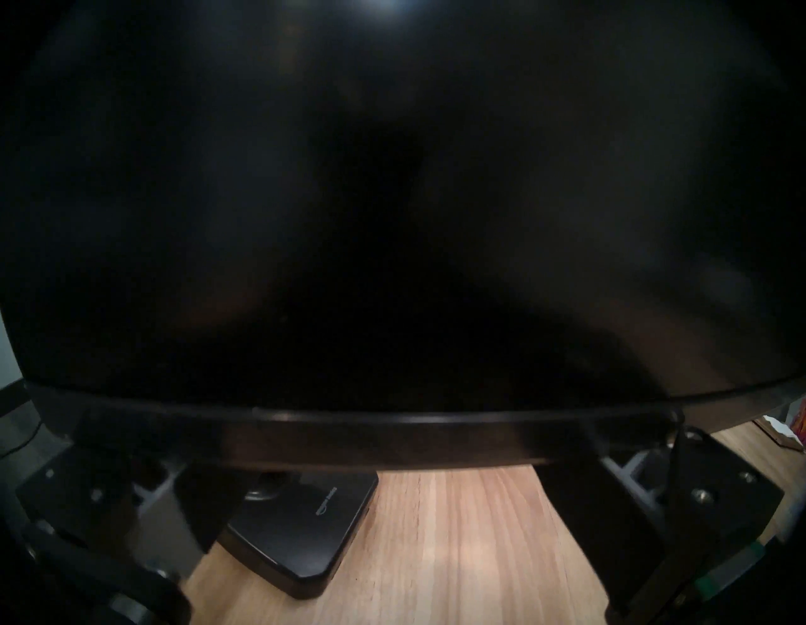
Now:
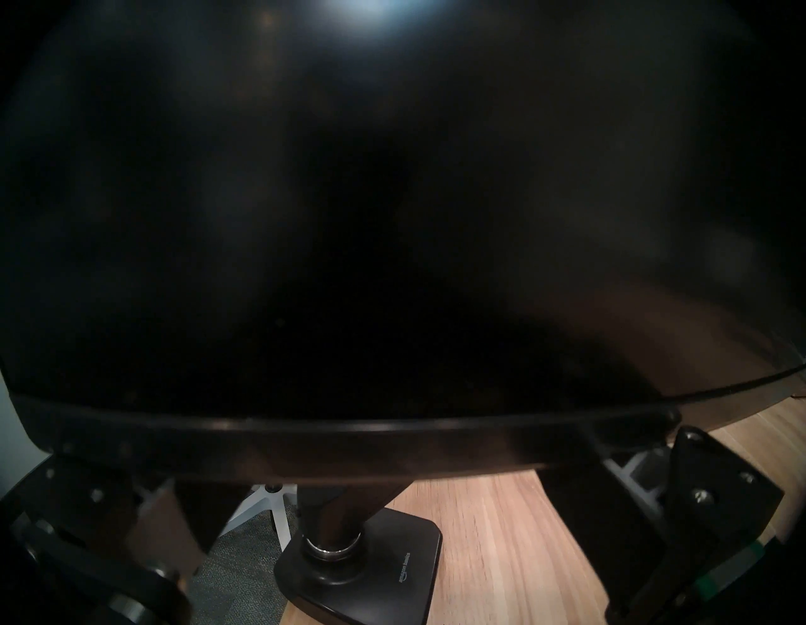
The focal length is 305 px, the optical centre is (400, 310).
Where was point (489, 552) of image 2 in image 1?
[428, 514]
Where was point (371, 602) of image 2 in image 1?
[280, 529]
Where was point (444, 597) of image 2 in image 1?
[366, 550]
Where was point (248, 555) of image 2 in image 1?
hidden
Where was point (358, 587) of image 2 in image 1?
[270, 511]
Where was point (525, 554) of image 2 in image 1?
[467, 526]
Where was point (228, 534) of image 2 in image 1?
hidden
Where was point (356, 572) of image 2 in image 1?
[273, 495]
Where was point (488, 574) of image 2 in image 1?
[421, 537]
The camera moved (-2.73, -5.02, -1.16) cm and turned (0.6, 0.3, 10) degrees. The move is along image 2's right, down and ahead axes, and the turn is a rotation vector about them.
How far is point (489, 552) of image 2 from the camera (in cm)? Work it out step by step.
Match in image 1: (428, 514)
Lens distortion: too large to triangulate
Estimated depth ~ 22.7 cm
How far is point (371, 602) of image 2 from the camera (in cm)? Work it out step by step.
Match in image 1: (280, 529)
Lens distortion: too large to triangulate
Estimated depth ~ 16.3 cm
